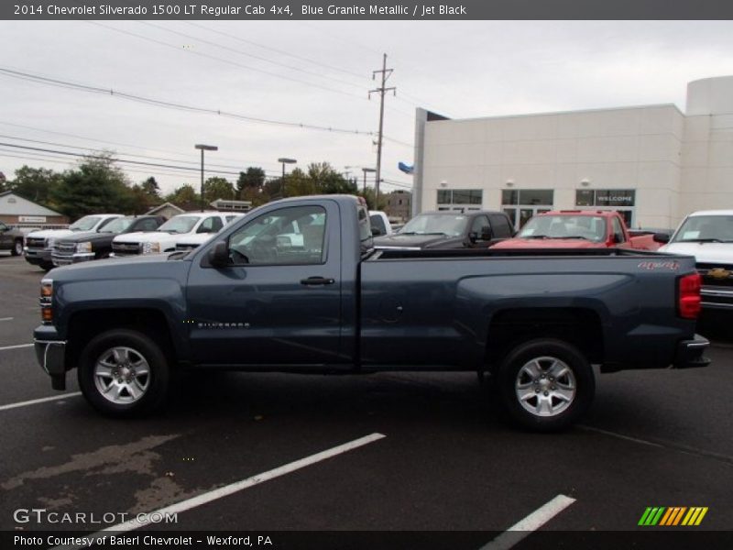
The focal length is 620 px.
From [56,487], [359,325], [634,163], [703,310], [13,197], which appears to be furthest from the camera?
[13,197]

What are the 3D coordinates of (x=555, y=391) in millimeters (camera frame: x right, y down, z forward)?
(1566, 967, 5102)

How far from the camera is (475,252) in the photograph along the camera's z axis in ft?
19.4

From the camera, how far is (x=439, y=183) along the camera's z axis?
3453cm

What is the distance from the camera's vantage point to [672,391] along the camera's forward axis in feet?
21.0

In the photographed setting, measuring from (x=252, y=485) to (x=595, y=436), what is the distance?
2825 mm

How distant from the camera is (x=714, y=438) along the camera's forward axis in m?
5.00

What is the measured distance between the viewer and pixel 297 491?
13.1ft

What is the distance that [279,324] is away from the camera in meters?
5.11

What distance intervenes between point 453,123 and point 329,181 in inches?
1054

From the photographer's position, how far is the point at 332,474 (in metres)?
4.27

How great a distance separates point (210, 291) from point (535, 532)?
3088mm

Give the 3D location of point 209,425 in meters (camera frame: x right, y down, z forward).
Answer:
(-1.35, 1.29, 5.29)

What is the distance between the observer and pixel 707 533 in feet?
11.5

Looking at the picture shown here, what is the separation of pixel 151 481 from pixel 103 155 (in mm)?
62937

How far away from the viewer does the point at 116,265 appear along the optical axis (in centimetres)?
535

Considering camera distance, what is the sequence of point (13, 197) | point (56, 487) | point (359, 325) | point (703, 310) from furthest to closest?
point (13, 197)
point (703, 310)
point (359, 325)
point (56, 487)

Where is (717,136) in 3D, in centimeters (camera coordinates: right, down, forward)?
(1716, -678, 3009)

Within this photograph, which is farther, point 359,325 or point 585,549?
point 359,325

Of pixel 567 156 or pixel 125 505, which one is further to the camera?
pixel 567 156

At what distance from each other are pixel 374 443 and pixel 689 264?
114 inches

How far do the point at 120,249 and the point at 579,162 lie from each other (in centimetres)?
2263

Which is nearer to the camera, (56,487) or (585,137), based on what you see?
(56,487)
